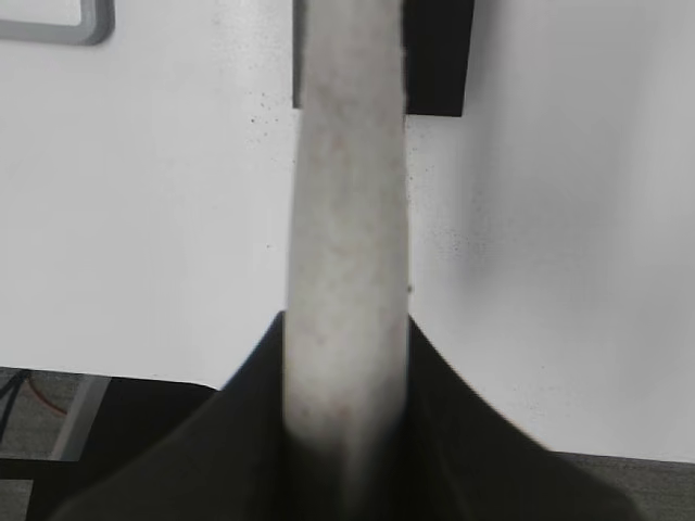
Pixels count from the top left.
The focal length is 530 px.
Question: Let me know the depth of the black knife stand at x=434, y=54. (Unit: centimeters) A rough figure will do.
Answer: 24 cm.

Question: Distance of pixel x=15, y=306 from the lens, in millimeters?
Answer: 303 mm.

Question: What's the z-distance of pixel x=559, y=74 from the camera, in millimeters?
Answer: 239 mm.

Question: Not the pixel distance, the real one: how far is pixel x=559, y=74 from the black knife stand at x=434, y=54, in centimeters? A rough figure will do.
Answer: 6 cm.

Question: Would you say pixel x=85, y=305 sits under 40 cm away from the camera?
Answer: Yes.

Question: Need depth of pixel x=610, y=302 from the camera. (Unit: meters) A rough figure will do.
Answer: 0.28 m.

